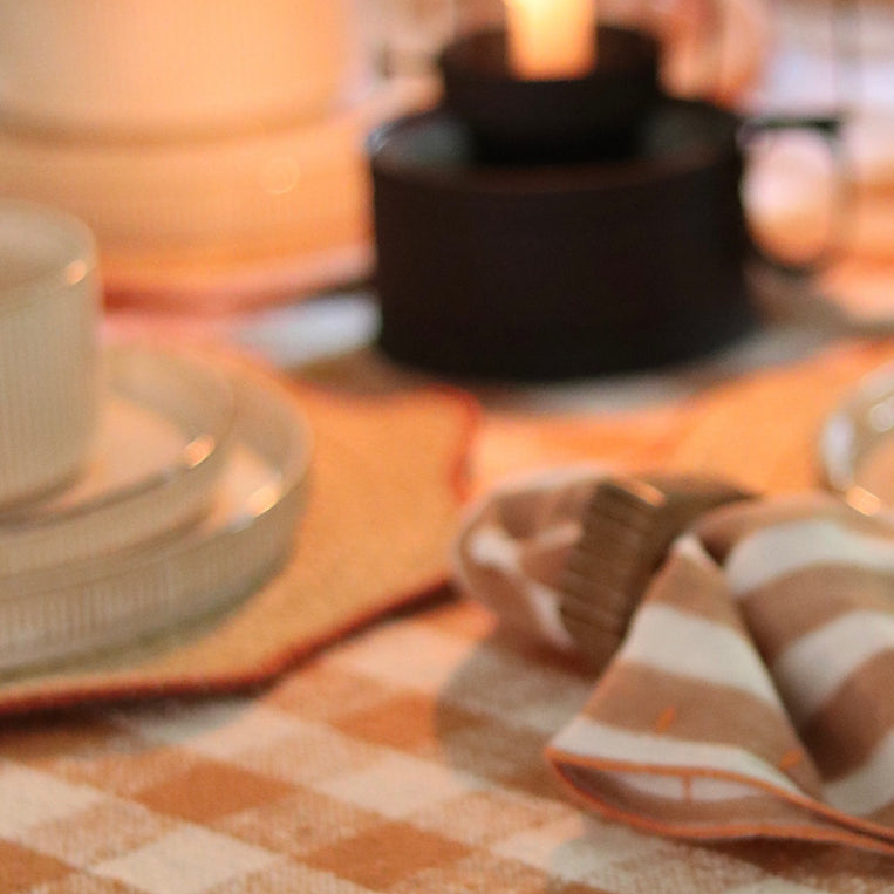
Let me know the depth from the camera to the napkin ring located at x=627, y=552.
Its depth is about 74.2 centimetres.
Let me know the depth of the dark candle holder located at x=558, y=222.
Its depth is about 94.5 centimetres.
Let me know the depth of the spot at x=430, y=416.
Its depth is about 91.6 centimetres.
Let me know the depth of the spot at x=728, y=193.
Its depth is about 97.7 centimetres.
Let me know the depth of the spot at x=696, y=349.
Its depth is about 98.6 centimetres.
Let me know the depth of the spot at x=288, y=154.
Its depth is about 107.7 centimetres.
